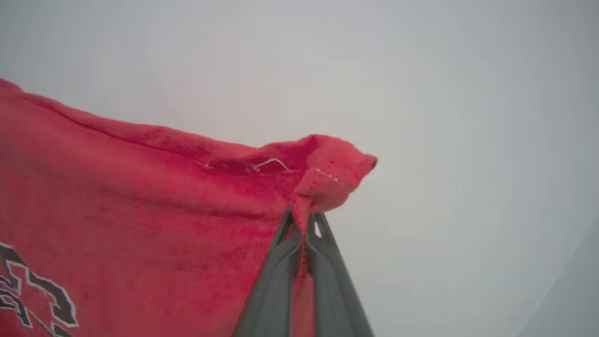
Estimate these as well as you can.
Query: What's the range from the camera to the surface at <444, 78> in cm? A rough figure will do.
Result: approx. 31 centimeters
Query: Checking: how far is the surface at <477, 69> from my camera right now in cm? A rough figure will do.
Result: approx. 30 centimeters
Query: distance camera the surface at <273, 31>
[cm] A rough figure will do.
Result: approx. 31 centimeters
Query: I need the actual distance from the surface at <302, 54> to the surface at <408, 83>, not the on-screen one. [cm] A rough figure will do.
Result: approx. 15 centimeters
Query: please estimate depth for the surface at <428, 50>
[cm] A rough figure will do.
Result: approx. 30 centimeters
Query: From where this photo was taken, how far away is the surface at <408, 83> in cm? A rough figure will do.
Result: approx. 31 centimeters
